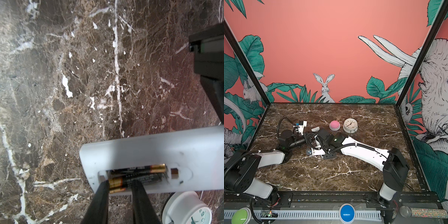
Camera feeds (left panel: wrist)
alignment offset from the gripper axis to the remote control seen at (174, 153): Right by 3.6 cm, up by 3.2 cm
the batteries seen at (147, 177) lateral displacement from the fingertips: Right by 2.1 cm
